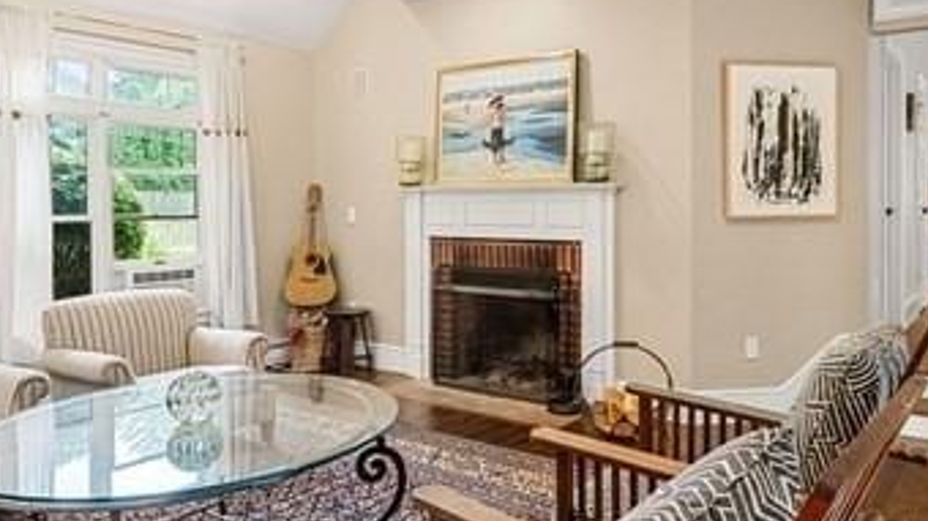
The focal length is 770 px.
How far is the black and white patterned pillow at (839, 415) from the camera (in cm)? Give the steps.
Edge pixels: (900, 328), (795, 450)
Physical size ≈ 29.7 cm
Size in the image = √((900 − 795)² + (450 − 328)²) = 161 px
Distance from the camera = focal length × physical size ÷ size in the image = 770 × 29.7 ÷ 161 = 142.0 cm
